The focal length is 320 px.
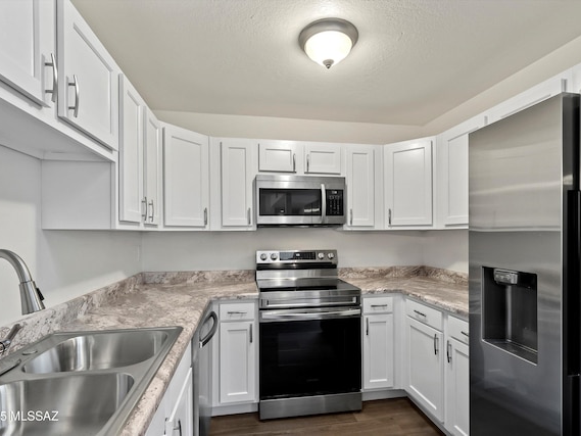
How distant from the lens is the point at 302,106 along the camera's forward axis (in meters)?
2.82

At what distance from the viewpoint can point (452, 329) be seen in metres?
1.96

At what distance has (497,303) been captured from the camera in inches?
57.7

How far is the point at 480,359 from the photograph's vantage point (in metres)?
1.52

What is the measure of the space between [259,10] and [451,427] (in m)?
2.62

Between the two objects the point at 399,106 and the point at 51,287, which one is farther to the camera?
the point at 399,106

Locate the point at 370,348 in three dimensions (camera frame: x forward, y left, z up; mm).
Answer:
(2490, -621, -1016)

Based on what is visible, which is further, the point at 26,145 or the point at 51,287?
the point at 51,287

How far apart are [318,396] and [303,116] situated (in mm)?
2403

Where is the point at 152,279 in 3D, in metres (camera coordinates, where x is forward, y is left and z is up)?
(2.84, 1.21, -0.54)

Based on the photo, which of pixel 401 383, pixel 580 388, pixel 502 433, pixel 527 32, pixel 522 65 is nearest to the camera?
pixel 580 388

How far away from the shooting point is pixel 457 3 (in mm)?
1512

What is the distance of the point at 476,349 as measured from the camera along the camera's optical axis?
1.54 meters

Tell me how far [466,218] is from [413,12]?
4.50 feet

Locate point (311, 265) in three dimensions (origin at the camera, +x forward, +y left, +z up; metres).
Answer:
(2.98, -0.20, -0.45)

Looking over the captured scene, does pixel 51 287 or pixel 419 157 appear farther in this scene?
pixel 419 157

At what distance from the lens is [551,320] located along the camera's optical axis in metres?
1.16

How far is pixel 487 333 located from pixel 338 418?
1.39 m

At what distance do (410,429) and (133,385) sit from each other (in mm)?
2059

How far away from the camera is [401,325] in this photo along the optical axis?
8.27 feet

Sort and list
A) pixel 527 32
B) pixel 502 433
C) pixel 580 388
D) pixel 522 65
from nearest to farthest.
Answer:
pixel 580 388
pixel 502 433
pixel 527 32
pixel 522 65

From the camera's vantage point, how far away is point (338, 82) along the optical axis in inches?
92.3

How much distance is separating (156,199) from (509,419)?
2261mm
